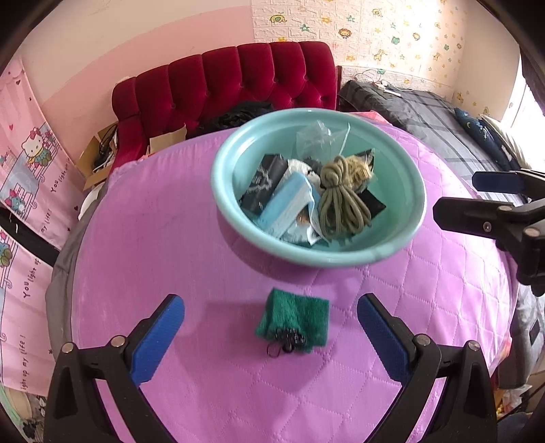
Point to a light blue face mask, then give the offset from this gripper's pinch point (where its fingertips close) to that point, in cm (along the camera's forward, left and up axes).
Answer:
(290,204), offset (9.9, -2.4, 6.9)

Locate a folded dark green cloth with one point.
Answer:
(295, 319)

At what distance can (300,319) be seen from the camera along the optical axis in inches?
8.96

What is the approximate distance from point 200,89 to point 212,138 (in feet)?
2.263

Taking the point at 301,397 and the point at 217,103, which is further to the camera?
the point at 217,103

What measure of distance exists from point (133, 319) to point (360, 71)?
5.406ft

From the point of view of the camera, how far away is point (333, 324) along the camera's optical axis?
8.97 inches

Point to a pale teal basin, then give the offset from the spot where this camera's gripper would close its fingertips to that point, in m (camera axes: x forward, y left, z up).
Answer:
[221,191], offset (0.084, 0.049, 0.082)

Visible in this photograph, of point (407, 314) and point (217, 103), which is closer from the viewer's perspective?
point (407, 314)

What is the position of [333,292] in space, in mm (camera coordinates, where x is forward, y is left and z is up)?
(248, -82, -72)

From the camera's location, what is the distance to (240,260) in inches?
10.86

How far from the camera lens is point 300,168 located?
26.4 cm

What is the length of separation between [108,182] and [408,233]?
1.784ft

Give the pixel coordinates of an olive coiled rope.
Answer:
(342, 201)

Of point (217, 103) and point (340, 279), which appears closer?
point (340, 279)

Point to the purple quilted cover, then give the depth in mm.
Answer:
[177,239], 295 mm

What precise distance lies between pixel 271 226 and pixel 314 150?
5.53 inches

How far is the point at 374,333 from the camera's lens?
0.086 meters

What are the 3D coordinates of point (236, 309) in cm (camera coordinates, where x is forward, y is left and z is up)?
(24.3, 3.9, -9.0)

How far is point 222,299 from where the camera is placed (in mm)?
250

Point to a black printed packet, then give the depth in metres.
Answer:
(262,184), 0.238 metres

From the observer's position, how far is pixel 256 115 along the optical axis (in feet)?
2.787

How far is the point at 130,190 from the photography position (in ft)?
1.151
